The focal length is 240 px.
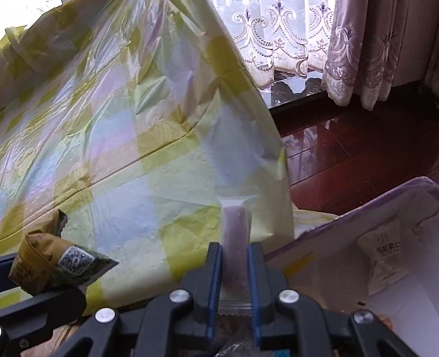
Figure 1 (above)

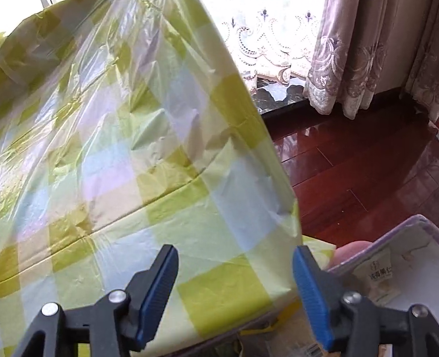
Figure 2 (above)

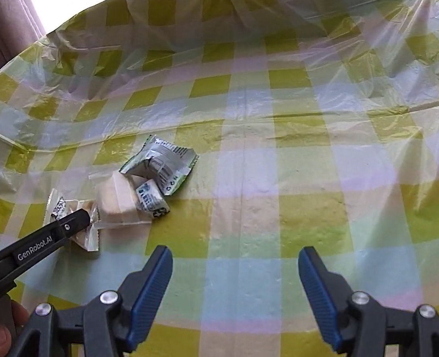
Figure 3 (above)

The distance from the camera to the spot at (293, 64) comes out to 32.9 cm.
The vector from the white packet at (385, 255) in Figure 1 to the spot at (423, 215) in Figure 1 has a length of 6.4 cm.
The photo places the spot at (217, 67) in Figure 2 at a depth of 17.9 cm.
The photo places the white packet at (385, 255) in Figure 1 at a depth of 22.2 cm.
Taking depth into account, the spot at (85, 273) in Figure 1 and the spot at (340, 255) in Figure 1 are 25.1 cm apart.
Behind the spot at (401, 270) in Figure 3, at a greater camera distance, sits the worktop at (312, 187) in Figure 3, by 6.3 cm.
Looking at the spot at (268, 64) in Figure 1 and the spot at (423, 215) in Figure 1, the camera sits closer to the spot at (423, 215) in Figure 1.
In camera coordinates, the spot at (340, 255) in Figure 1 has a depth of 24.1 cm.
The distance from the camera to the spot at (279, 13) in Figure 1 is 80.2 cm.
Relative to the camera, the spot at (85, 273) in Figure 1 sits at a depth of 8.7 cm.
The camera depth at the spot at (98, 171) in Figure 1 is 22.3 cm.
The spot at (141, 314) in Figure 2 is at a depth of 6.9 cm.
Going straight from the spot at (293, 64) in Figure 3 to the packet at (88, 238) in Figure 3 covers 35.1 cm.
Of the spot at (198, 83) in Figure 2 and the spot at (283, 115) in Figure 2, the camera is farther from the spot at (283, 115) in Figure 2.
